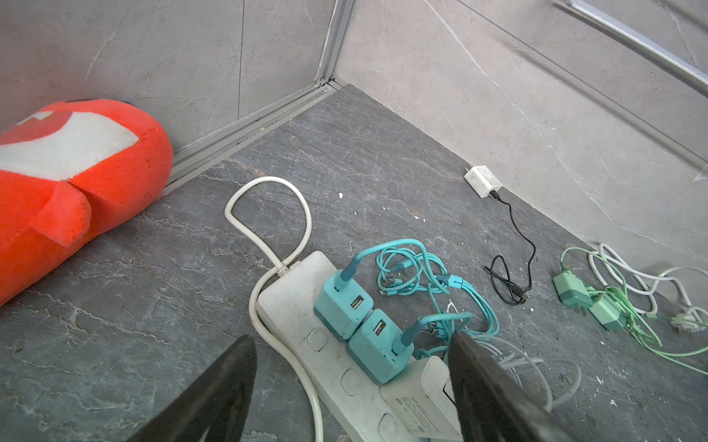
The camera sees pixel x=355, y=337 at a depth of 195 millimeters.
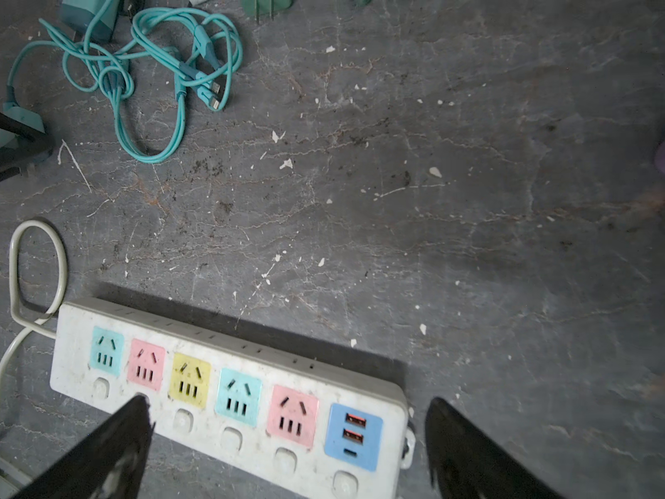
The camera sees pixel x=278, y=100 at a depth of 228 millimeters.
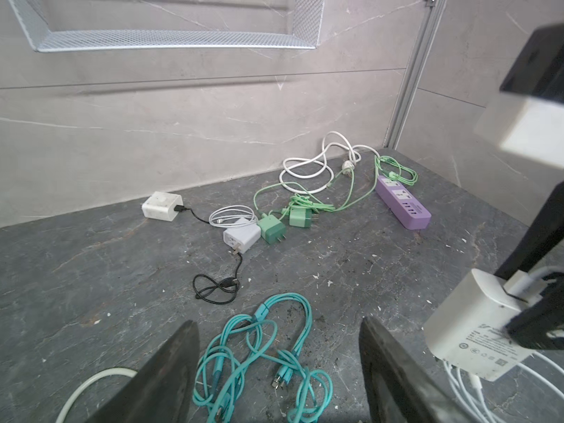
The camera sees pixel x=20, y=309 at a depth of 340 millimeters.
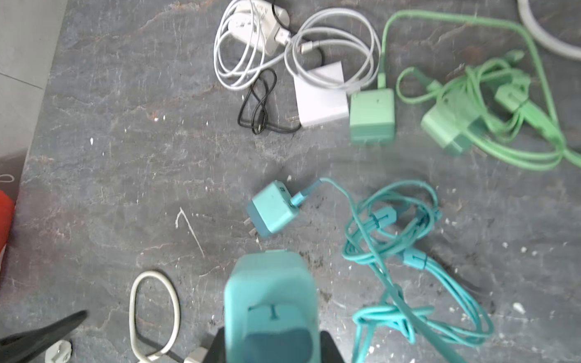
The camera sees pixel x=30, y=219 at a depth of 455 millimeters.
